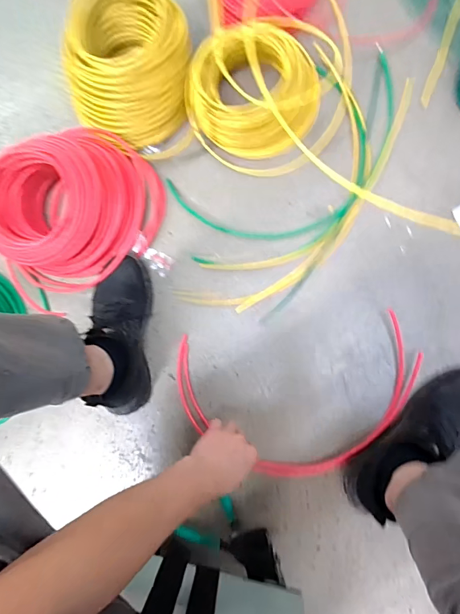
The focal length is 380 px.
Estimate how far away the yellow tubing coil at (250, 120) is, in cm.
66.4
